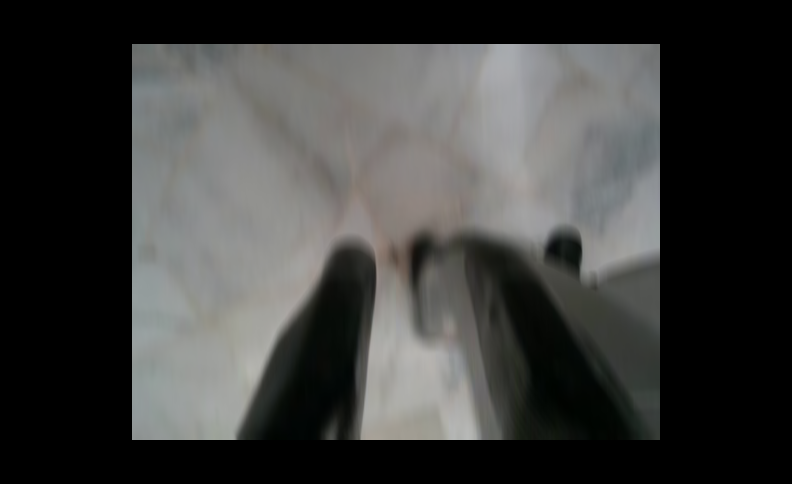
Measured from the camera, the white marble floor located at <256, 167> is 62 centimeters away.
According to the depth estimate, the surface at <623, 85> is 64 centimeters from the camera.
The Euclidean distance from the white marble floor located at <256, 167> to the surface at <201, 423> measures 51 centimeters.
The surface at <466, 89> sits 63 centimeters from the camera.
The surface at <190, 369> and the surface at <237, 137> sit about 45 centimeters from each other.
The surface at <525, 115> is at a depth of 64 centimeters.
